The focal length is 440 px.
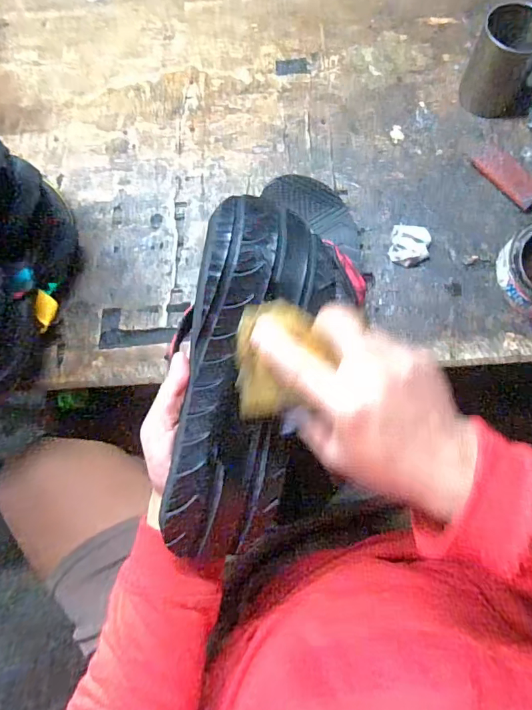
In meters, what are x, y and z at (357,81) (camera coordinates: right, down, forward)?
(0.129, -0.384, 0.547)

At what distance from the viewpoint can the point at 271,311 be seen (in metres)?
0.327

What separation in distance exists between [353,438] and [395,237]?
0.957ft

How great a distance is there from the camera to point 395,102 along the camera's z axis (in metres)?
0.536

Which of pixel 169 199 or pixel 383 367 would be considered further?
pixel 169 199

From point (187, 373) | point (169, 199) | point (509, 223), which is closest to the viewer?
point (187, 373)

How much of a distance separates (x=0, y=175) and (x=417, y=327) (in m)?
0.458

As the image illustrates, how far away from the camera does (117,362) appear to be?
1.747ft

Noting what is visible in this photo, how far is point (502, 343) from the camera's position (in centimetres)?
47.3

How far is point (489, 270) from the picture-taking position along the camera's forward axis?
0.484 meters

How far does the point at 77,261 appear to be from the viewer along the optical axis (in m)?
0.534

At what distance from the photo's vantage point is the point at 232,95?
57.0cm

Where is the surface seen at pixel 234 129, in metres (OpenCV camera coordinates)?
(-0.041, -0.309, 0.558)

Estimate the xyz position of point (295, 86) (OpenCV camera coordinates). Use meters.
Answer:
(0.041, -0.379, 0.559)

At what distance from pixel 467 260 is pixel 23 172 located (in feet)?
1.630

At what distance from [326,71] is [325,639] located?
640 millimetres

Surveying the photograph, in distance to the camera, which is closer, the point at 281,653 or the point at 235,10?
the point at 281,653

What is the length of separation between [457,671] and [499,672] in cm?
3.4

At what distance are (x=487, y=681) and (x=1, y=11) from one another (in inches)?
38.49

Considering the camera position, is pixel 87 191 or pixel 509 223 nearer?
pixel 509 223

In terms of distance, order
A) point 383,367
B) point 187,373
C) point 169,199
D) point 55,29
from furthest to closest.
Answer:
point 55,29 → point 169,199 → point 187,373 → point 383,367

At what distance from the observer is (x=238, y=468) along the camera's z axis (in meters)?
0.357

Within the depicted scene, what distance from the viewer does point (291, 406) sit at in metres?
0.296
